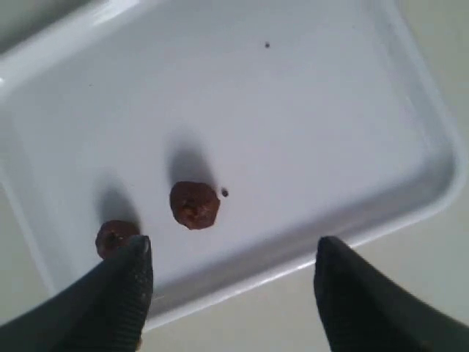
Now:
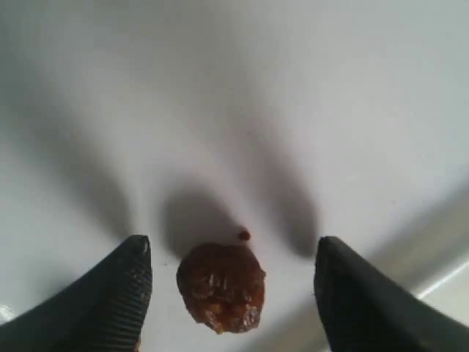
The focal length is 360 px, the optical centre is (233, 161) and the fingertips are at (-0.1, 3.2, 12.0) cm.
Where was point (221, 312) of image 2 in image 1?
[191, 214]
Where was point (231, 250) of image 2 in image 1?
[201, 184]
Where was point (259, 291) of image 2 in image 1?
[213, 201]
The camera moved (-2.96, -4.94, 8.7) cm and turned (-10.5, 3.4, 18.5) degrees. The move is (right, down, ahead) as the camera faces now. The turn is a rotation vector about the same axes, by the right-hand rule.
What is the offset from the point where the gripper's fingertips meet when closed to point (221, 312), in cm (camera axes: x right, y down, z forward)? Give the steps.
Match in image 1: (191, 214)
Lens distortion: small
With the camera's turn undone = (191, 214) rotated by (10.5, -3.4, -18.5) degrees = (179, 163)
Disparity in y = 163 - 312 = -149 px
Pixels from centre = 163 - 161 = 2 px
Depth = (focal length * move down - pixels from centre * move ahead) / disparity = (360 * (-4.94) - 2 * 8.7) / (-149) = (-1778.4 - 17.4) / (-149) = -1795.8 / (-149) = 12.1 cm
Right of the camera = (x - centre x) * depth / focal length = (221 - 233) * 12.1 / 360 = -0.4 cm
Down from the camera = (y - centre y) * depth / focal length = (312 - 161) * 12.1 / 360 = 5.1 cm
Offset = (right, down, depth) - fingertips = (-0.4, 5.1, 12.1) - (-0.1, 3.2, 12.0) = (-0.3, 1.9, 0.1) cm
If I closed now, would that point be between the fingertips? maybe
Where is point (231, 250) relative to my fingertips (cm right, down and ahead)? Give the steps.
Match in image 1: (201, 184)
Lens distortion: small
With the camera's turn undone = (201, 184) rotated by (10.5, -3.4, -18.5) degrees = (178, 131)
Disparity in y = 131 - 250 = -119 px
Pixels from centre = 131 - 161 = -30 px
Depth = (focal length * move down - pixels from centre * move ahead) / disparity = (360 * (-4.94) - (-30) * 8.7) / (-119) = (-1778.4 - (-261)) / (-119) = -1517.4 / (-119) = 12.8 cm
Right of the camera = (x - centre x) * depth / focal length = (231 - 233) * 12.8 / 360 = -0.1 cm
Down from the camera = (y - centre y) * depth / focal length = (250 - 161) * 12.8 / 360 = 3.2 cm
Offset = (right, down, depth) - fingertips = (-0.1, 3.2, 12.8) - (-0.1, 3.2, 12.0) = (0.0, 0.0, 0.8) cm
If I closed now, would that point be between the fingertips? maybe
